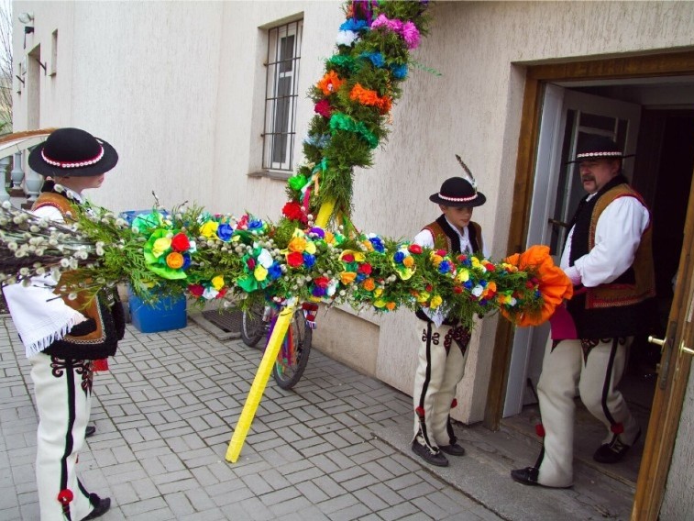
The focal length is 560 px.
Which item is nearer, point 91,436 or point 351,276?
point 351,276

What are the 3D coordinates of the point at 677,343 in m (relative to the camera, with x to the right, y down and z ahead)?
(1.32, 0.33, 2.25)

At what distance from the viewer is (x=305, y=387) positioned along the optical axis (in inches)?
198

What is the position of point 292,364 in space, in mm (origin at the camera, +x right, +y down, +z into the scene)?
(-475, 914, 4929)

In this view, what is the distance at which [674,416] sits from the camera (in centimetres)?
244

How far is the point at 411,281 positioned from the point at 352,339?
9.21 feet

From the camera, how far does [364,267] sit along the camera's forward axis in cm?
268

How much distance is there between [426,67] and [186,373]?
343 centimetres

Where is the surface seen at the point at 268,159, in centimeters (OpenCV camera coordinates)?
(-99, -127, 703)

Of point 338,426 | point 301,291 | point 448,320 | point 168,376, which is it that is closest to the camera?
point 301,291

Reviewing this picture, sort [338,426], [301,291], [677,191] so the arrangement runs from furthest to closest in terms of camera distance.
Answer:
[677,191] > [338,426] > [301,291]

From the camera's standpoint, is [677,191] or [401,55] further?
[677,191]

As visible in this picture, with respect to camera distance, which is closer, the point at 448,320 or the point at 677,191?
the point at 448,320

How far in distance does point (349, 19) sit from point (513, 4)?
45.4 inches

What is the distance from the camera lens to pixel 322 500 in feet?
11.0

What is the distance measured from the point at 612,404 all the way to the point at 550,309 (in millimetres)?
956

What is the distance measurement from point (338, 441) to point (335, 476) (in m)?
0.47

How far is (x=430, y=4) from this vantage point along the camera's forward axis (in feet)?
14.4

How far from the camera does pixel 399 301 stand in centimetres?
286

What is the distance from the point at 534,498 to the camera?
3472mm

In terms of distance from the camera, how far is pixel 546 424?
359 centimetres

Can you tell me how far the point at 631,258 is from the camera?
320 centimetres

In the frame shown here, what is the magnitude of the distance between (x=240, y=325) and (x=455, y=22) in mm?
3810
